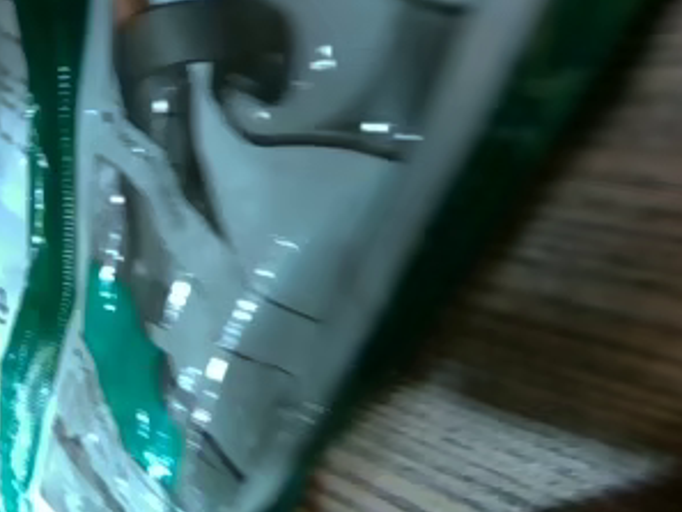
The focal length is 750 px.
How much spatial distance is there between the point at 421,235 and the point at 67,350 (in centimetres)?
8.9

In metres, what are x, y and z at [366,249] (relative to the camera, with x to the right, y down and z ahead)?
(0.003, -0.001, 0.090)

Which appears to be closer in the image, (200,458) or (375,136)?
(375,136)

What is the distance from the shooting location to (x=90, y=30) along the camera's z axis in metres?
0.112

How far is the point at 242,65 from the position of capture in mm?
93

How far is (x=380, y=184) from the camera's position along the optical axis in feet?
0.280

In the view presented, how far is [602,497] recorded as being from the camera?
0.081 m

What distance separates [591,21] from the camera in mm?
67

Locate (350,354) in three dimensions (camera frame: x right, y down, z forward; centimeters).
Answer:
(0.1, 1.3, 9.9)

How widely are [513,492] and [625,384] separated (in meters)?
0.022

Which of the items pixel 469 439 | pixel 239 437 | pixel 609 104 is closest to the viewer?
pixel 609 104

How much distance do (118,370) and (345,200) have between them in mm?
66

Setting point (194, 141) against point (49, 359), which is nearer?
point (194, 141)

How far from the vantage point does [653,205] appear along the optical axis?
69 millimetres

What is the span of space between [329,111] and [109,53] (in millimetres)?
43

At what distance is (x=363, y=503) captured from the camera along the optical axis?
4.29 inches

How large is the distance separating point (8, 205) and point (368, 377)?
9.3cm

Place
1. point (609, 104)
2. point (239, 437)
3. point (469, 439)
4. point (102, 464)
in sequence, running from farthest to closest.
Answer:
1. point (102, 464)
2. point (239, 437)
3. point (469, 439)
4. point (609, 104)

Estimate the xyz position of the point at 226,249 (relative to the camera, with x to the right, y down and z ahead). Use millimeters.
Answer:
(-16, -1, 104)

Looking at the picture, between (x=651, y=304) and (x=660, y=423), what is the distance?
1.2 centimetres

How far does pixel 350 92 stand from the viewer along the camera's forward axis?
0.276 feet

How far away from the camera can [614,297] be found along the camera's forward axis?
7.4 centimetres

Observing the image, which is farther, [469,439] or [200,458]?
[200,458]
